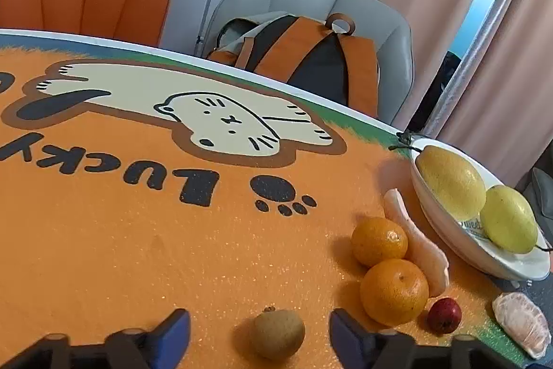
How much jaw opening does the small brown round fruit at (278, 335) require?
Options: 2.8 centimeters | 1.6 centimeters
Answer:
2.8 centimeters
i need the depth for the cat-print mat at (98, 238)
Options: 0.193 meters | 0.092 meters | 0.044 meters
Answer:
0.193 meters
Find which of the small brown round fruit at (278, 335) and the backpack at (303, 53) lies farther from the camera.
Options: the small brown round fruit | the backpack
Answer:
the backpack
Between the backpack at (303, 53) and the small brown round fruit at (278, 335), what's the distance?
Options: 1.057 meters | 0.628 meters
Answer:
0.628 meters
